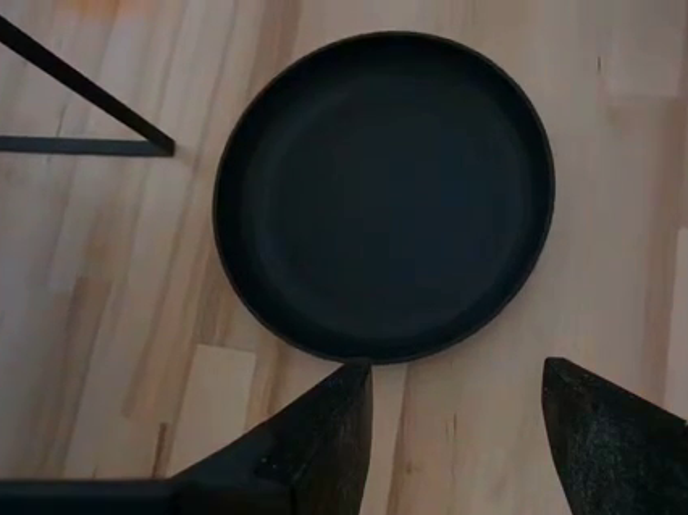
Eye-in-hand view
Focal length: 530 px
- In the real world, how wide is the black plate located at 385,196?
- Approximately 19.4 cm.
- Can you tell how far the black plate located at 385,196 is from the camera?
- The black plate located at 385,196 sits about 31.4 cm away.
